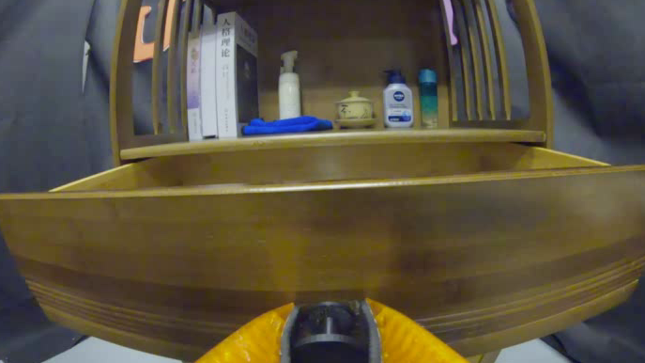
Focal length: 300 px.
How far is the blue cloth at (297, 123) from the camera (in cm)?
57.2
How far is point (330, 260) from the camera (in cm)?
13.9
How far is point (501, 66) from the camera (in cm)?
40.1
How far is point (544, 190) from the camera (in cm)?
13.2
